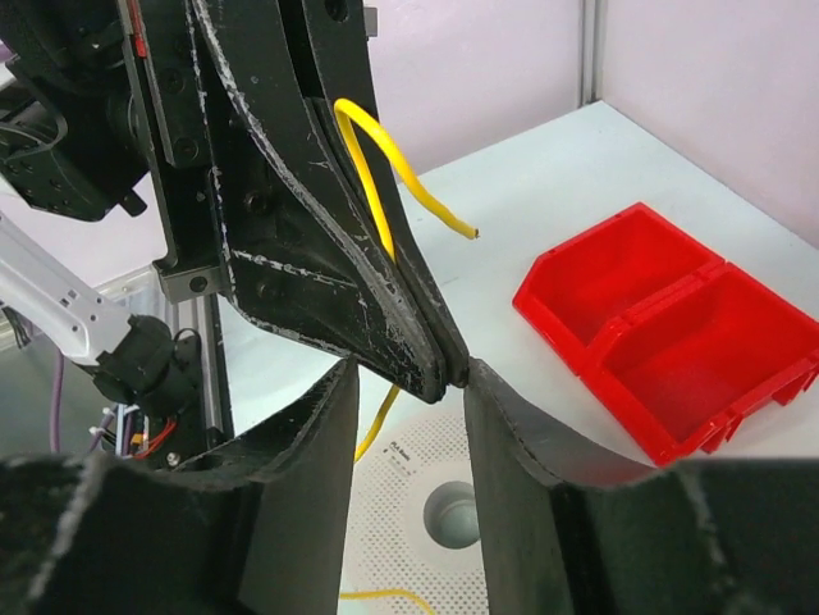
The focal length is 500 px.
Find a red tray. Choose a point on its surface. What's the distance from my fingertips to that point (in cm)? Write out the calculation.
Where the fingertips would meet: at (411, 367), depth ≈ 14.9 cm
Red tray: at (678, 340), depth ≈ 52.2 cm
Ahead = object depth - fingertip depth = 52.2 - 14.9 = 37.3 cm
Right of the fingertips ≈ 27.8 cm
Down from the fingertips ≈ 1.4 cm
Distance = √(ahead² + right² + down²) = √(37.3² + 27.8² + 1.4²) = 46.5 cm
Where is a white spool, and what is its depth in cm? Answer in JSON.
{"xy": [422, 455], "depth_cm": 44.8}
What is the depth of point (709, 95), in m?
0.630
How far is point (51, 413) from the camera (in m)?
0.660
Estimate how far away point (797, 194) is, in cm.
56.7
